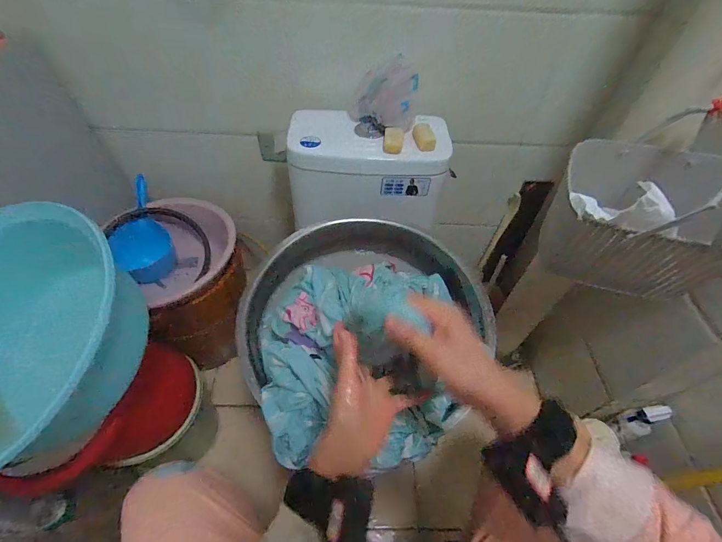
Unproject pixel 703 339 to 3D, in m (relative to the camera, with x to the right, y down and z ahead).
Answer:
(0.706, 0.141, 0.731)

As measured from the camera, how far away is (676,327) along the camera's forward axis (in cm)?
77.2

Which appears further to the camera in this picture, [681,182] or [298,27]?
[298,27]

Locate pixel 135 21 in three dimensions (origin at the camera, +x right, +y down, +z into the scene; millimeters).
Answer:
(-542, -597, 851)

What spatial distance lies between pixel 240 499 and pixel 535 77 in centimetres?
112.0

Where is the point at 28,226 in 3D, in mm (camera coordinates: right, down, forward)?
(-634, -84, 677)

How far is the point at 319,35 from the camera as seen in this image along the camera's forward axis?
0.945 meters

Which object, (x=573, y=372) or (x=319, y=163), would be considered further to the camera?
(x=573, y=372)

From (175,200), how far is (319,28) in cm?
59.3

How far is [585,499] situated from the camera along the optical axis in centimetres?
28.6

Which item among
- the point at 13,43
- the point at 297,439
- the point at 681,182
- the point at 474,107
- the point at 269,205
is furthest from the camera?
the point at 269,205

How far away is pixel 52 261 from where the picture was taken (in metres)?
0.714

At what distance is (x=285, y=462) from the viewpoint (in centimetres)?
50.2

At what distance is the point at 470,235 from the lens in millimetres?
1315

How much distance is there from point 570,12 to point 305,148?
0.663m

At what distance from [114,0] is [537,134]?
3.573 ft

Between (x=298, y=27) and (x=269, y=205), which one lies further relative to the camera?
(x=269, y=205)

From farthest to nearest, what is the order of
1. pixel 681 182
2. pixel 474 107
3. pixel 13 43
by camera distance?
pixel 474 107 > pixel 13 43 > pixel 681 182

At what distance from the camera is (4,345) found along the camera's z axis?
0.620 m

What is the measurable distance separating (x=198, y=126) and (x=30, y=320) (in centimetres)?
67.0

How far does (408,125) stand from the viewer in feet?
2.609

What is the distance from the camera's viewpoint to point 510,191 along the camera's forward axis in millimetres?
1130

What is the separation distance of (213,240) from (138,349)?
31.9cm
